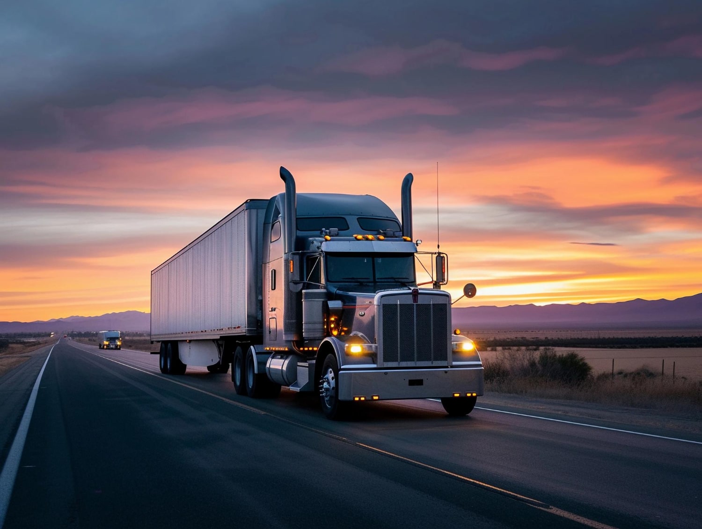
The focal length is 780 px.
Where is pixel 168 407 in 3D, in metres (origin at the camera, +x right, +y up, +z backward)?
(-4.12, -3.22, -17.66)

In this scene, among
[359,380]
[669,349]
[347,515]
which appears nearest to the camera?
[347,515]

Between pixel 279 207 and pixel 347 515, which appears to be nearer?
pixel 347 515

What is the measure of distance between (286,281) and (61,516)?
32.6 ft

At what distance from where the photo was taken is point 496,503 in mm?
7344

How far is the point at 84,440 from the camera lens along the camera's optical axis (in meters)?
12.4

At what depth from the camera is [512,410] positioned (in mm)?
16141

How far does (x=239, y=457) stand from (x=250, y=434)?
2302mm

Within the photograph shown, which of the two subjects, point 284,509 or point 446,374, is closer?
point 284,509

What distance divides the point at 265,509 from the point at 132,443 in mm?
5240

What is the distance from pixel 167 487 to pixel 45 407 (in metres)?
11.5

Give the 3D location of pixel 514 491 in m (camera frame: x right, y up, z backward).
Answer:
(1.65, -2.29, -7.88)

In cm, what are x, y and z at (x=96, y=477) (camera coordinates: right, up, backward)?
(-299, -250, -920)

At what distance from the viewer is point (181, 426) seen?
13891mm

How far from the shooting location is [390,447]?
11.0m

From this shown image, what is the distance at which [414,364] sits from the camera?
14211 mm

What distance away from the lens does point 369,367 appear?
14.0 metres

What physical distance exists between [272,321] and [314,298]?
8.97ft

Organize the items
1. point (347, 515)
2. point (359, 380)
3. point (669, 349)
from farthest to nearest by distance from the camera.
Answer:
1. point (669, 349)
2. point (359, 380)
3. point (347, 515)

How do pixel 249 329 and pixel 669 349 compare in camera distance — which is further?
pixel 669 349

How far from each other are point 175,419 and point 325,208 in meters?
5.78

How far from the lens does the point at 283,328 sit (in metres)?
17.3

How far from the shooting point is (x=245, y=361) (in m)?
20.7
